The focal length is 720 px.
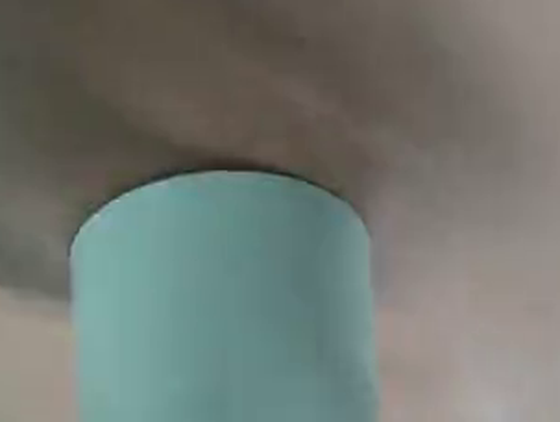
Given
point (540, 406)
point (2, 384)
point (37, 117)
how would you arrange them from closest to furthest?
1. point (37, 117)
2. point (2, 384)
3. point (540, 406)

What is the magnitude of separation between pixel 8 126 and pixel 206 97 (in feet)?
0.130

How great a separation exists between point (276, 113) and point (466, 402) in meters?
0.178

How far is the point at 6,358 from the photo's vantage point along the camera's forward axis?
221 mm

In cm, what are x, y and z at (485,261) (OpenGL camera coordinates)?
(5.5, -1.4, -19.1)

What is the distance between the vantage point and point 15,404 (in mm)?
251

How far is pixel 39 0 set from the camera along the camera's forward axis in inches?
4.68

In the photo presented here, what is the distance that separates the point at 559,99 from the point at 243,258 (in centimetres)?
7.1

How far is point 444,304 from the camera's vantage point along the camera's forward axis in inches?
8.24

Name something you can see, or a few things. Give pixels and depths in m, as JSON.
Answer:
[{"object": "green cup", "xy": [228, 352], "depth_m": 0.125}]

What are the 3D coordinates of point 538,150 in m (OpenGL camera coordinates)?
(0.056, 0.013, -0.156)

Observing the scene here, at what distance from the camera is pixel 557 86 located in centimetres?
14.1

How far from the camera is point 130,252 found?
14.0 cm

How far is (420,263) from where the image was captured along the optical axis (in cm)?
19.1

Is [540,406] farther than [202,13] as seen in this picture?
Yes

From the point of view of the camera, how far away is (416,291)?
0.664 ft

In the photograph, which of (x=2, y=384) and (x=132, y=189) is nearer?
(x=132, y=189)

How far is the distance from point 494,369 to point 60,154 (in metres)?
0.171
